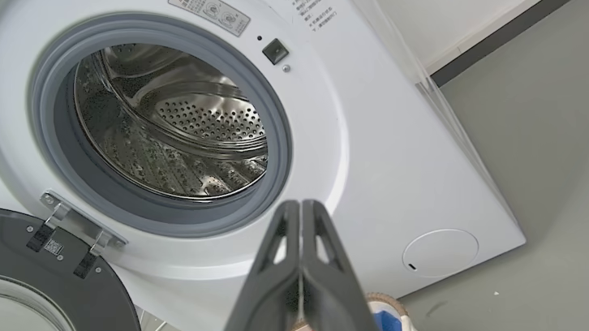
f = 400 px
<question>Pixel (16, 169) further away than pixel (431, 148)? Write 1 for yes and 0 for no.</question>
<answer>1</answer>
<question>Pixel (245, 212) and pixel (319, 112): which is further from the camera?</question>
<answer>pixel (245, 212)</answer>
<question>How far is pixel (373, 160) from where the picture was taken, in millimeters? Just the number.</question>
<answer>513</answer>
<question>Please give distance of pixel (431, 148) from pixel (319, 112). Report lengths in millimeters. Just the number.</question>
<answer>147</answer>
<question>I want to know how far pixel (559, 261) is from the camera. Report lengths in millimeters. Just the number.</question>
<answer>577</answer>
